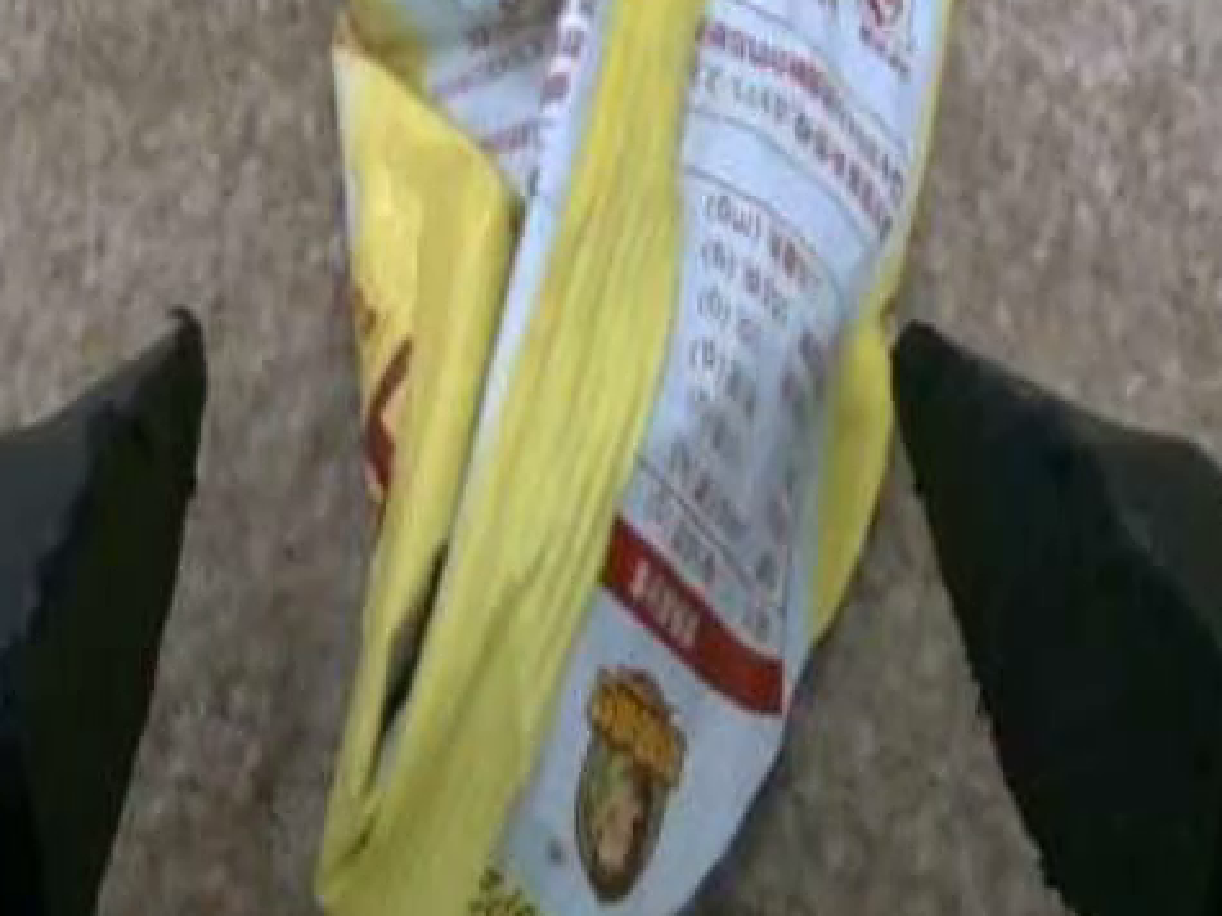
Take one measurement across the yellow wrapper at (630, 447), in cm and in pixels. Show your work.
Actual size ≈ 5.5 cm
Edges: (365, 407), (881, 485)
Size in the image = √((881 − 365)² + (485 − 407)²) = 522 px
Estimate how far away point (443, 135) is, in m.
0.117
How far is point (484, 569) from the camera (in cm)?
9.8
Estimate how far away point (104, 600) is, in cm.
9.9
